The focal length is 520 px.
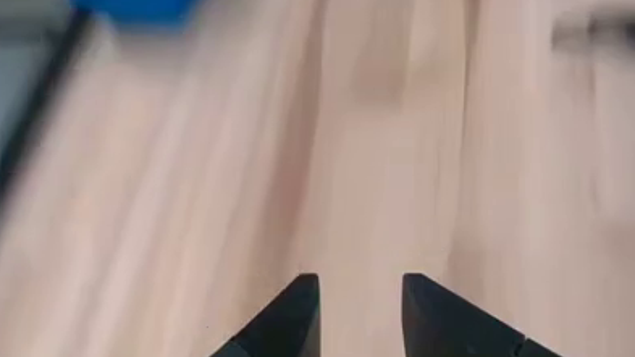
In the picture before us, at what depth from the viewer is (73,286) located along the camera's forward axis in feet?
1.312

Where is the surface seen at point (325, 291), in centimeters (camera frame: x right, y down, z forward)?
(0.5, 7.7, 35.0)

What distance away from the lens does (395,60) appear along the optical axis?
44.1cm

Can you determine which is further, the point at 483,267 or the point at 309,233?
the point at 309,233

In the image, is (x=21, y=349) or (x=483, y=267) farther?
(x=21, y=349)

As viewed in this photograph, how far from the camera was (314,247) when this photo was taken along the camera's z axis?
0.369 metres

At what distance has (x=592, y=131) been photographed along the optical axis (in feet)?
1.200

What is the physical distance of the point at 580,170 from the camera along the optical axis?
353mm

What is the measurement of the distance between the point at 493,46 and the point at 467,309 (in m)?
0.380

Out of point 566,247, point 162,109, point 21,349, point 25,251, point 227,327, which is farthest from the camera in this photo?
point 162,109

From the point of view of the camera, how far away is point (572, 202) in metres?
0.342

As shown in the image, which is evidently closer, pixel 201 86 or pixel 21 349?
pixel 21 349

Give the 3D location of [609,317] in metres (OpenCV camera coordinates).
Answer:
(0.172, 0.082, 0.301)

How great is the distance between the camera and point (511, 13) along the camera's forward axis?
43.7cm

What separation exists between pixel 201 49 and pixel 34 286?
0.840 ft

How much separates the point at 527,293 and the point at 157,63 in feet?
1.264

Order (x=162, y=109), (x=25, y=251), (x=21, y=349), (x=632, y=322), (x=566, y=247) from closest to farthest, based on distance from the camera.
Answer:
(x=632, y=322) < (x=566, y=247) < (x=21, y=349) < (x=25, y=251) < (x=162, y=109)

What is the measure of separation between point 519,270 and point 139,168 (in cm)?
31.0

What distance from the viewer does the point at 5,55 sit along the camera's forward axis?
2027mm

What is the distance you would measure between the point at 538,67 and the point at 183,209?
296 millimetres

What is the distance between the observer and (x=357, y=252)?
14.15 inches

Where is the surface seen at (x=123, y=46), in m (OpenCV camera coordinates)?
(-0.196, -0.133, 0.534)

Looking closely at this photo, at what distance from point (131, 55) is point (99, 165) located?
128 mm
